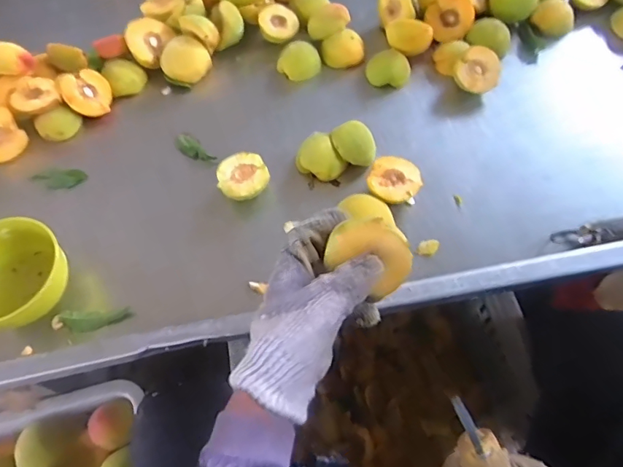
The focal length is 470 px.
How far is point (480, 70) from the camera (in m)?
0.606
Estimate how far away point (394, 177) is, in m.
0.523
